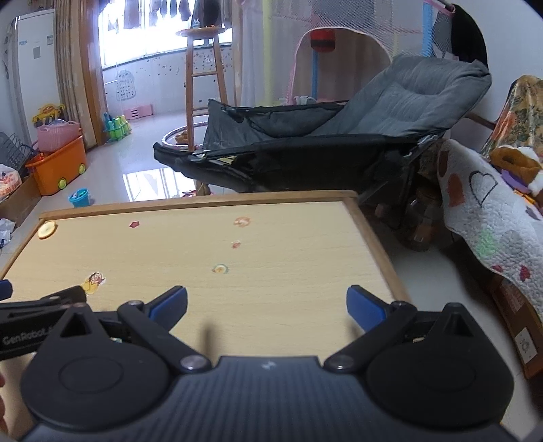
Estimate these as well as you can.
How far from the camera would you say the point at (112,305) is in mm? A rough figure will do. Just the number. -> 185
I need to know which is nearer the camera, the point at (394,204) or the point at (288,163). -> point at (288,163)
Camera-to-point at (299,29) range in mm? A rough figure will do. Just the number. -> 803
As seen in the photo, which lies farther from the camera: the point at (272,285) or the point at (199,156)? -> point at (199,156)
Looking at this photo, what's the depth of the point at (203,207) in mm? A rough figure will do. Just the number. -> 304
